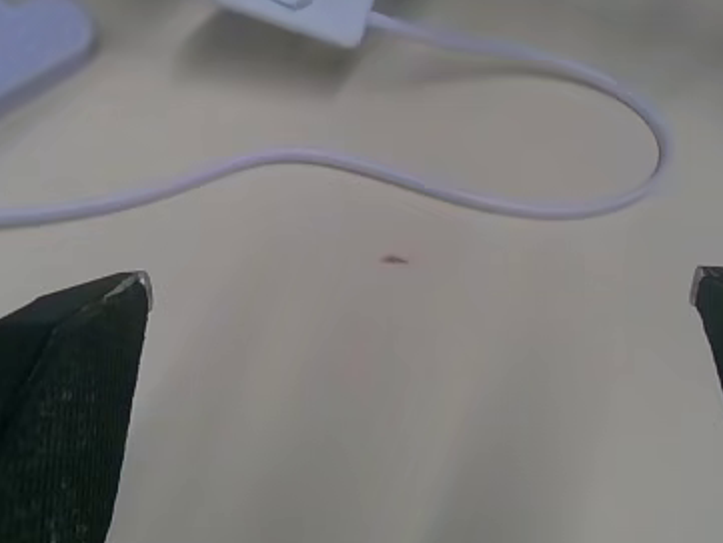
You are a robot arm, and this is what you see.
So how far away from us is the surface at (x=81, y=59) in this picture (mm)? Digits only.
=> 267
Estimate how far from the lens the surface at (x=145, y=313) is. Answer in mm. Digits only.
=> 103
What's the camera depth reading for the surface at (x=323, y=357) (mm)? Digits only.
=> 206
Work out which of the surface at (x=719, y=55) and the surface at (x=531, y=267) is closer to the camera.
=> surface at (x=531, y=267)
